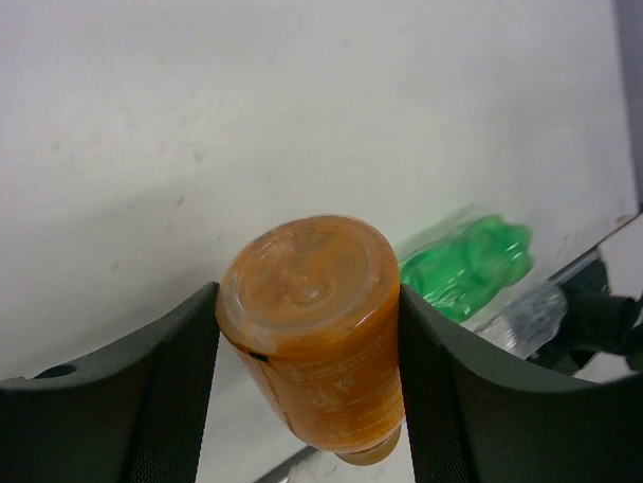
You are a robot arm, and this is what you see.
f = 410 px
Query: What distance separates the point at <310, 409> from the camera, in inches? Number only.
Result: 5.1
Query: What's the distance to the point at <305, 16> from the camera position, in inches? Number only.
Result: 11.6
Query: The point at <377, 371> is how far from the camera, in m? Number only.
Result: 0.126
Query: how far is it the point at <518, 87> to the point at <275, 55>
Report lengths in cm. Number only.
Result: 29.1
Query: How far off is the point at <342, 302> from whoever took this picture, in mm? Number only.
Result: 118
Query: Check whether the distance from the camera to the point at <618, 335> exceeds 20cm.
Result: Yes
